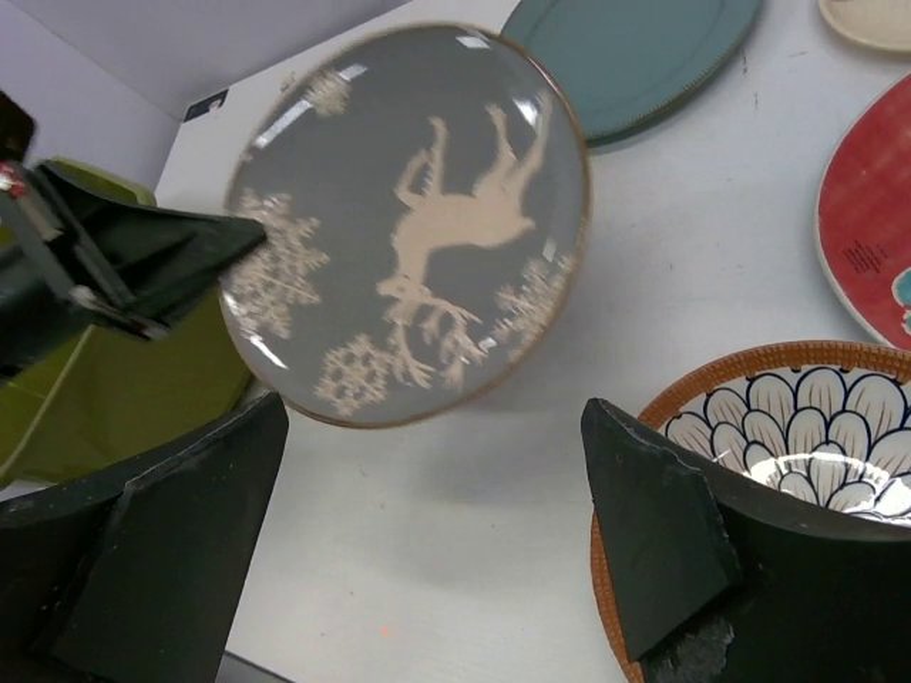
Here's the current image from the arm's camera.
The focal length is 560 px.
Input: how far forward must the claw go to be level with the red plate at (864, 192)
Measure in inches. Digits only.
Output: 6.8
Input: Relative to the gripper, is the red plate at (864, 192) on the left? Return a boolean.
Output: false
